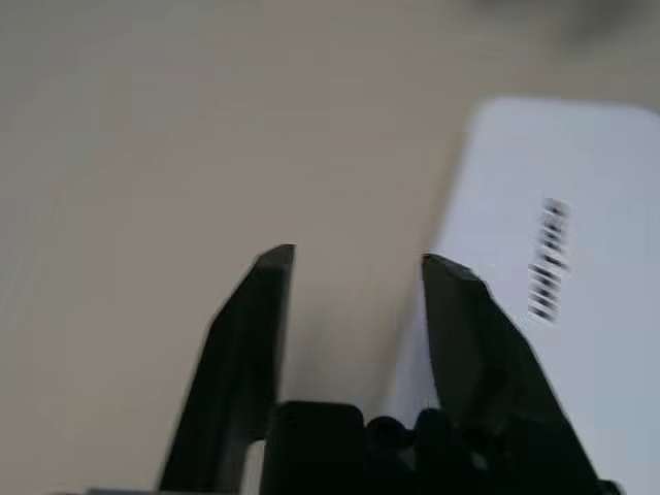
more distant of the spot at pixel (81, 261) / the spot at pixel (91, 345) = the spot at pixel (81, 261)
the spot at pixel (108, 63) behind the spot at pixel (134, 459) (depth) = 21.6 centimeters
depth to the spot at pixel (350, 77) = 27.7 centimeters
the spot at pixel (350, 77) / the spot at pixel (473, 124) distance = 10.1 centimeters
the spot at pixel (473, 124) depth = 21.7 centimeters
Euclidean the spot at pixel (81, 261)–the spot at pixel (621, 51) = 33.3 centimeters
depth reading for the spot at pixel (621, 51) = 23.2 centimeters
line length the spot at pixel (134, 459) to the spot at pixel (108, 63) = 35.9 centimeters
